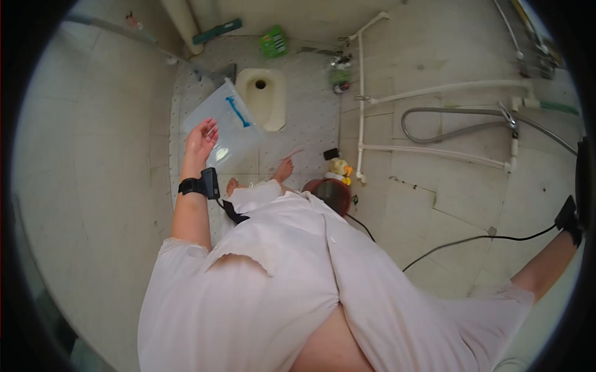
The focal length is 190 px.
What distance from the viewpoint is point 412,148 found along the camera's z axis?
28.65 inches

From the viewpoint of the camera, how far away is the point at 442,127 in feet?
1.867

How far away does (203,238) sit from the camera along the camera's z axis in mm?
346

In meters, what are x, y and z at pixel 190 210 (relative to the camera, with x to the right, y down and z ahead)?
(-0.229, 0.051, 0.343)

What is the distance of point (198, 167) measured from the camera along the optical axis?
41.4 cm

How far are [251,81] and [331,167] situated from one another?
919mm

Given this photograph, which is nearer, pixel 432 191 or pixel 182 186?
pixel 182 186

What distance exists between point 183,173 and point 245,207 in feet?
0.604

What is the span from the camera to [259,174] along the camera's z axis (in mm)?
1334

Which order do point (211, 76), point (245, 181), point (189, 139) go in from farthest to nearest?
point (245, 181) → point (211, 76) → point (189, 139)

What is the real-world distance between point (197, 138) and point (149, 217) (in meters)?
0.814

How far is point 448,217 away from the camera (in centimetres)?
56.6

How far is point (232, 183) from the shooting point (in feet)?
4.190

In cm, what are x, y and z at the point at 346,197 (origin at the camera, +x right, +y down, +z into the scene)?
(31.4, 8.3, 131.2)

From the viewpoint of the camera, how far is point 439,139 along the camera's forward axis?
58.4 centimetres

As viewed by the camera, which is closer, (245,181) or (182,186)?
(182,186)

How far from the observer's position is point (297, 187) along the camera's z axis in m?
1.418

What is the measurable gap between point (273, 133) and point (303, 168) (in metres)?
0.332

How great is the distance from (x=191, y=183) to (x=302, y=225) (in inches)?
10.55

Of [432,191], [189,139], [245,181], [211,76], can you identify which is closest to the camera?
[189,139]

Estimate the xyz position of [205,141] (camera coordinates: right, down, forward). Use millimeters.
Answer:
(-283, -132, 499)

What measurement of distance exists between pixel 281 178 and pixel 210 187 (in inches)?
38.75

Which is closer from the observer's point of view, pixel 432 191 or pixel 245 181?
pixel 432 191
